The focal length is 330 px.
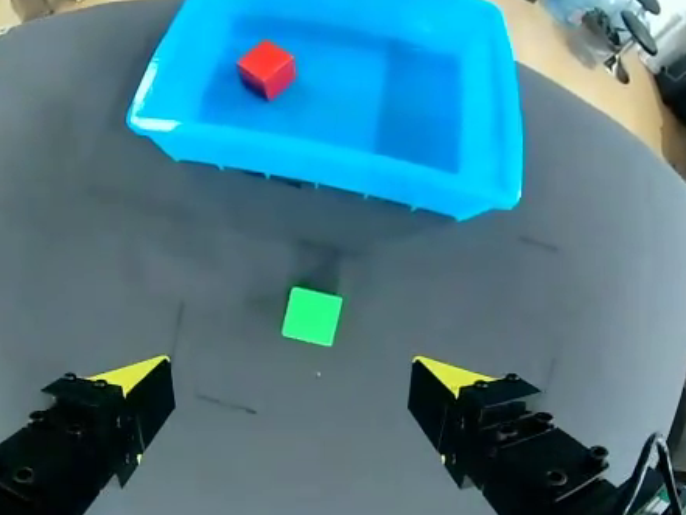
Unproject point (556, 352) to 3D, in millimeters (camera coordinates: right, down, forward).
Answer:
(186, 81, 232)

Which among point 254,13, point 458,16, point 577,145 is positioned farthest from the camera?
point 577,145

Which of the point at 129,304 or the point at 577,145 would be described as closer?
the point at 129,304

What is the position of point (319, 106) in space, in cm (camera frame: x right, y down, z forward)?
(-1.5, -11.2, 22.6)

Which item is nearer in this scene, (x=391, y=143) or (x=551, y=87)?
(x=391, y=143)

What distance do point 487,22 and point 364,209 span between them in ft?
0.589

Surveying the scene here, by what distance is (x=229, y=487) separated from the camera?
0.195m

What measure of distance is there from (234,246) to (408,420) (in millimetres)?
175

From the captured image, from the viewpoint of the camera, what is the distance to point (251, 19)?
0.221m

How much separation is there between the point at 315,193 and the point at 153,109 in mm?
121

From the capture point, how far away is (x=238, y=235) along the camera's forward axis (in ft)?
0.703

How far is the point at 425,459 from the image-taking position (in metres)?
0.213

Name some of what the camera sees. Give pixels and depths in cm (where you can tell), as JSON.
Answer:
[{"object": "green cube", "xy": [313, 318], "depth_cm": 18.7}, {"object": "blue plastic box", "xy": [338, 168]}, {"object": "red cube", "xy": [265, 67], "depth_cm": 19.4}]

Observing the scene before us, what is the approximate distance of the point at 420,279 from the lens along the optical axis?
225mm

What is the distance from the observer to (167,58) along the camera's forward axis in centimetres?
15.3

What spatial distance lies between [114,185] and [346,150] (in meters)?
0.184

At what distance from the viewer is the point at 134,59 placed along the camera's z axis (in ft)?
0.721

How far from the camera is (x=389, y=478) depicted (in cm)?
20.8
